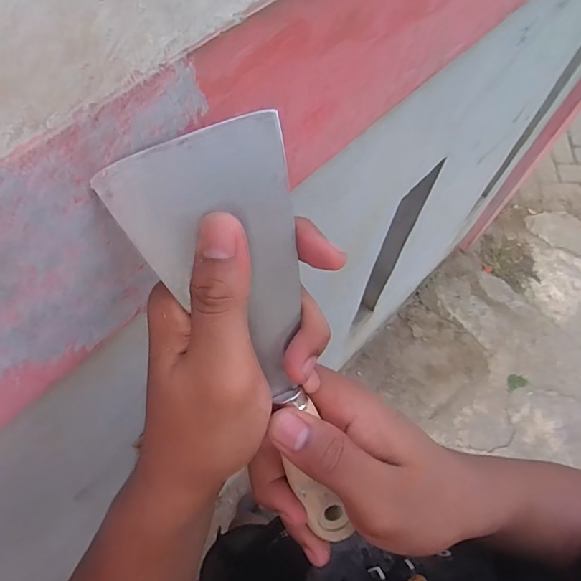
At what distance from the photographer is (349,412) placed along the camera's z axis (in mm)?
203

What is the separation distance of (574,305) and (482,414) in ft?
2.360

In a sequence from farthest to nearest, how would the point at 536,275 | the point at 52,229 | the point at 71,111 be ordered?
the point at 536,275, the point at 52,229, the point at 71,111

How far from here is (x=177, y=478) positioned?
0.190 meters

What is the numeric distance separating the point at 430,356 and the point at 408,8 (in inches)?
64.74

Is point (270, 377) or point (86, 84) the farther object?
point (270, 377)

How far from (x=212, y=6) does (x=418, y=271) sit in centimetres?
136.3

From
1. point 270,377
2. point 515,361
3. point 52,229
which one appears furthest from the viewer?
point 515,361

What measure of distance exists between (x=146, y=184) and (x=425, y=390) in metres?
1.681

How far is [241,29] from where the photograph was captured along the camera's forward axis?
0.524ft

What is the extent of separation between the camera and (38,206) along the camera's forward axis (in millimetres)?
149

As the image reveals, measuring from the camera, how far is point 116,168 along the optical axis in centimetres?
15.7

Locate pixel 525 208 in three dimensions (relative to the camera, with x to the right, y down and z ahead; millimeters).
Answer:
(1266, -443, 2386)

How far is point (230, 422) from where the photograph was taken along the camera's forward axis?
0.574 ft

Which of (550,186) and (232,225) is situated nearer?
(232,225)

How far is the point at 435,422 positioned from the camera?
166.1 centimetres

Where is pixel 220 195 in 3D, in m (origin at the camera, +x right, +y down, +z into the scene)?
(-0.027, -0.037, 0.172)

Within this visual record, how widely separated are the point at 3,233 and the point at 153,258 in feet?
0.162

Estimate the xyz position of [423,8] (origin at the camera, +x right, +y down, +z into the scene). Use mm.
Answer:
(74, -156, 245)

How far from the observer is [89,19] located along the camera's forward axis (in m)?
0.155

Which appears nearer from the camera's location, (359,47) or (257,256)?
(257,256)

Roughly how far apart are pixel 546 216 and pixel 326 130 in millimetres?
2401

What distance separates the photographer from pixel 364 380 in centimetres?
170.9
